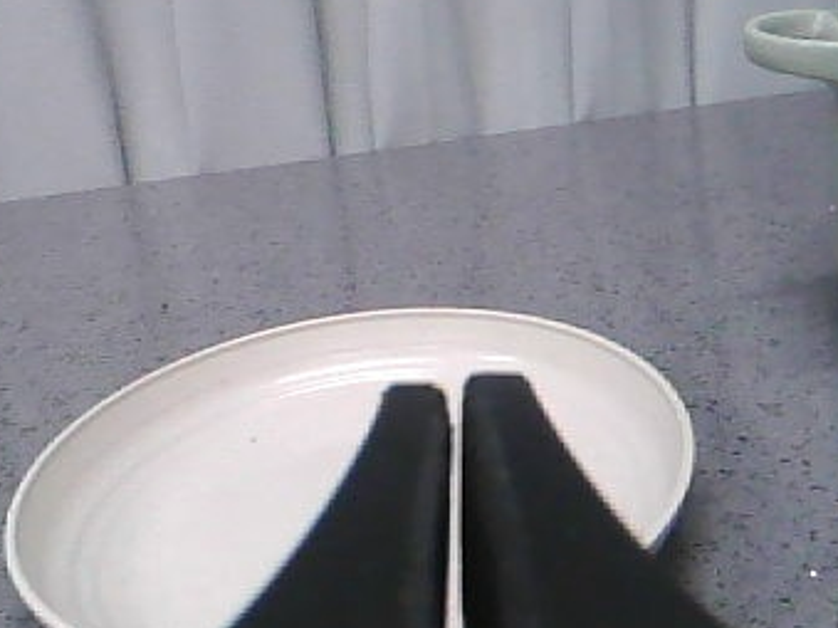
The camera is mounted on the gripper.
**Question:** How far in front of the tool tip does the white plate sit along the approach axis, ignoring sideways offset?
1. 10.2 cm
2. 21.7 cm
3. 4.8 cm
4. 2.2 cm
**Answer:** 2

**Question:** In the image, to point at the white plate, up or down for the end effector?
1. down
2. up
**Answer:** 1

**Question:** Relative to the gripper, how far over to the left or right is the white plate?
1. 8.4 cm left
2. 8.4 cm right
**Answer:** 1

